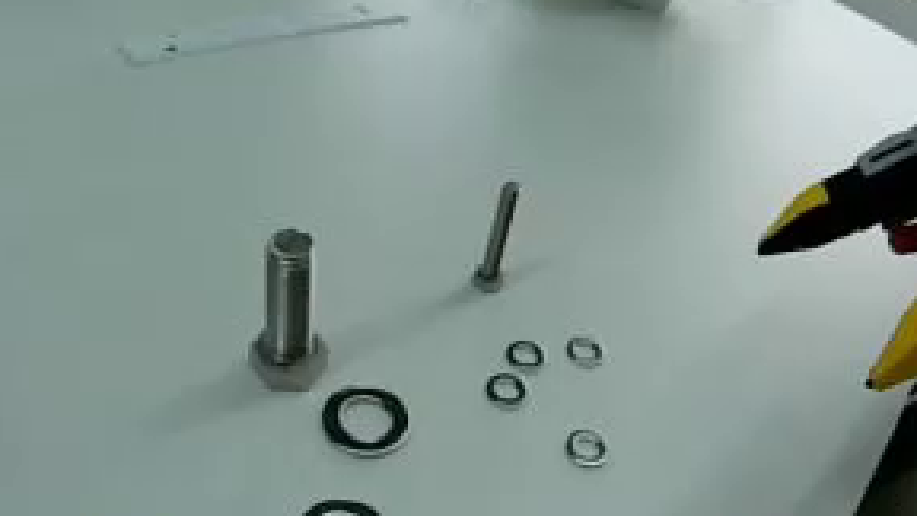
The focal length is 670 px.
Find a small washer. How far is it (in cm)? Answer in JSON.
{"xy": [345, 396], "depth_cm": 28.6}
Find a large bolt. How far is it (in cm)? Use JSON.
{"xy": [291, 351], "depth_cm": 27.7}
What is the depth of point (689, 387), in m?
0.321
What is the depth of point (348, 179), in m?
0.423
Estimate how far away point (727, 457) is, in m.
0.286
